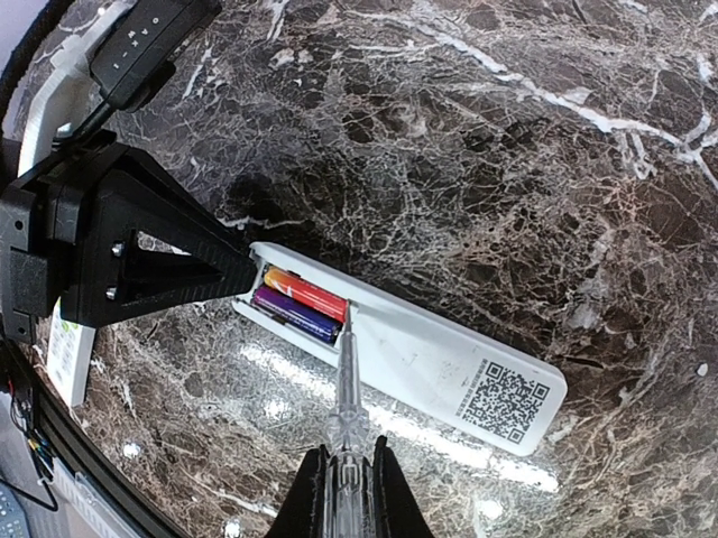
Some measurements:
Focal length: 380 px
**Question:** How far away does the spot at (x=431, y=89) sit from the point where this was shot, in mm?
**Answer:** Estimated at 162 mm.

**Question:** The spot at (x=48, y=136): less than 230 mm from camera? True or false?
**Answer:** true

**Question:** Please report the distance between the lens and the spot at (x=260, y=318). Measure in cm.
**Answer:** About 17.1 cm from the camera.

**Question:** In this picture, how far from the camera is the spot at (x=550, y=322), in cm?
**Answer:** The camera is 14.2 cm from the spot at (x=550, y=322).

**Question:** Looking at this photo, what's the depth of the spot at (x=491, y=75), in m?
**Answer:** Roughly 0.151 m.

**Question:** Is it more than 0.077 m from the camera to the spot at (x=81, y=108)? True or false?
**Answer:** true

